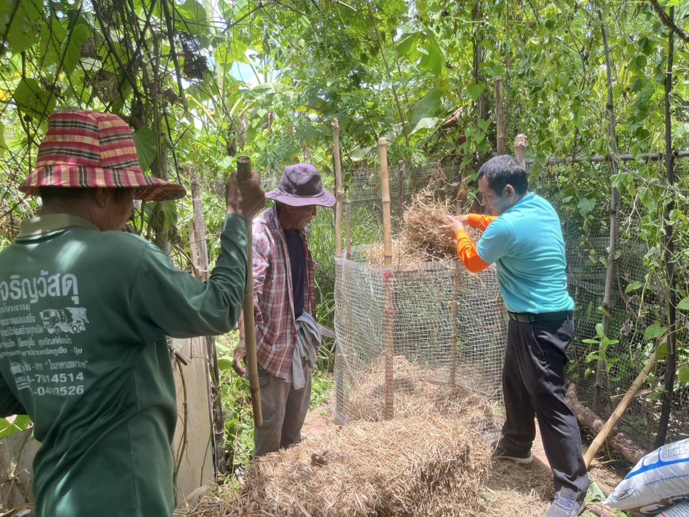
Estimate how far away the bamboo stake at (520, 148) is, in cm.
385.5
